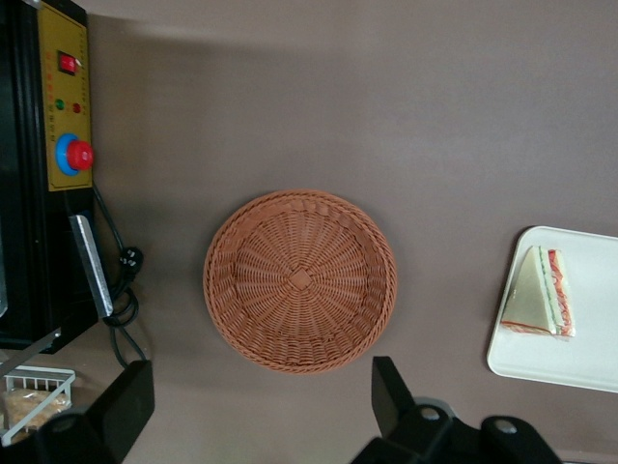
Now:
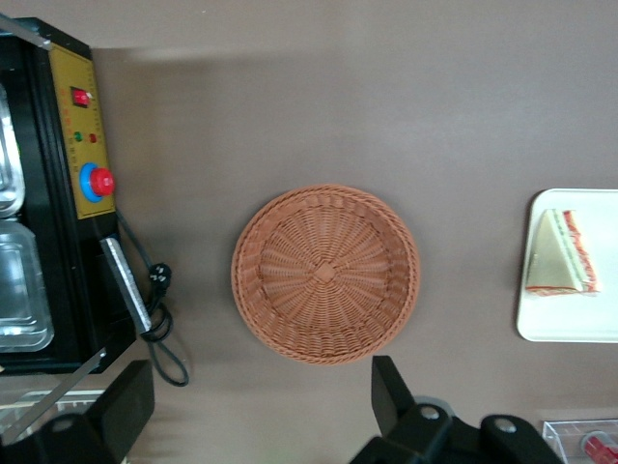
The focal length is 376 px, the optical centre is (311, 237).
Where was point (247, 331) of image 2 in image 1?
[214, 327]
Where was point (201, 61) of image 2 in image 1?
[201, 44]
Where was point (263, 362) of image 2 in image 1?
[225, 362]
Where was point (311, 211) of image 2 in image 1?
[294, 215]
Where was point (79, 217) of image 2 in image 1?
[50, 188]
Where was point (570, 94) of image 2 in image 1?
[571, 133]
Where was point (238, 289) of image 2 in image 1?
[209, 285]
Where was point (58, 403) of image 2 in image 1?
[6, 377]
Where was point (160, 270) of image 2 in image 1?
[132, 254]
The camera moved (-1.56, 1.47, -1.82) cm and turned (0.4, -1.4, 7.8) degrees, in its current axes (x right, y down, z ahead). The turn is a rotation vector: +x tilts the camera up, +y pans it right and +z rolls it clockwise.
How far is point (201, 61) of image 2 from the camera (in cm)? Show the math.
Match in image 1: (201, 44)
Lens distortion: small
Corrected for the turn = (201, 44) rotated by (-0.4, 1.4, -7.8) degrees = (187, 65)
Disparity in x = 187 - 201 = -14 px
Pixels from centre = 187 - 311 = -124 px
Depth = (focal length * move right - pixels from centre * move ahead) / disparity = (376 * (-1.56) - (-124) * (-1.82)) / (-14) = (-586.56 - 225.68) / (-14) = -812.24 / (-14) = 58.0 cm
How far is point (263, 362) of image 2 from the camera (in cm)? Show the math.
Match in image 1: (225, 362)
Lens distortion: small
Corrected for the turn = (225, 362) rotated by (-0.4, 1.4, -7.8) degrees = (252, 374)
Disparity in y = 374 - 362 = 12 px
Pixels from centre = 374 - 237 = 137 px
Depth = (focal length * move down - pixels from centre * move ahead) / disparity = (376 * 1.47 - 137 * (-1.82)) / 12 = (552.72 - (-249.34)) / 12 = 802.06 / 12 = 66.8 cm
